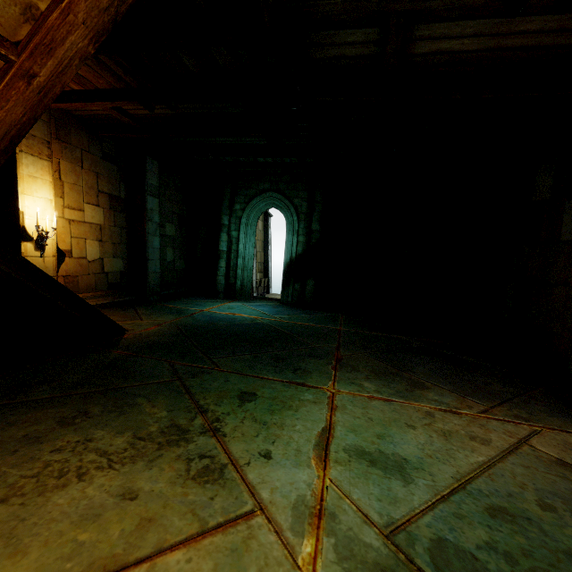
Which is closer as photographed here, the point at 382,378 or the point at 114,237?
the point at 382,378

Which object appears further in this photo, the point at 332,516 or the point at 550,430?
the point at 550,430

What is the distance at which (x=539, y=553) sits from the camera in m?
1.95

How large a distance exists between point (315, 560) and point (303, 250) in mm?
9737

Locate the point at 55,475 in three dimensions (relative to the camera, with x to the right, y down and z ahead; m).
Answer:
(-1.81, 1.49, 2.25)

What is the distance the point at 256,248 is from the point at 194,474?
685 inches

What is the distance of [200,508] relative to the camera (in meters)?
2.07

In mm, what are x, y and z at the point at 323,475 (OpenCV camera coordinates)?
(332, 1650, 2496)

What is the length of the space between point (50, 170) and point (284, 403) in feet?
23.0

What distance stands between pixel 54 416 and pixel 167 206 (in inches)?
379

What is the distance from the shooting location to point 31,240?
595 centimetres

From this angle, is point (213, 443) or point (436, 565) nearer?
point (436, 565)

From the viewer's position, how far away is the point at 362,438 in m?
3.08

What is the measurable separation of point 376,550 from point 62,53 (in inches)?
179

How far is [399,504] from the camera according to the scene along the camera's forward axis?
226 centimetres

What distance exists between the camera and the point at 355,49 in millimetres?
4285

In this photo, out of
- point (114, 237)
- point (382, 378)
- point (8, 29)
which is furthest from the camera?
point (114, 237)

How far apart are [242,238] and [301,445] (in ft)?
31.1

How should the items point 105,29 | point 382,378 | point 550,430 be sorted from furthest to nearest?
point 382,378 → point 550,430 → point 105,29

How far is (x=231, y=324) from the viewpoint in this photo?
7.50 metres

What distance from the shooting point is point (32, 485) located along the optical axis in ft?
7.00

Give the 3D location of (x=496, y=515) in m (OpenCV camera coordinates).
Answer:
(1.65, 1.79, 2.24)

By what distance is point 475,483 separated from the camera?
101 inches
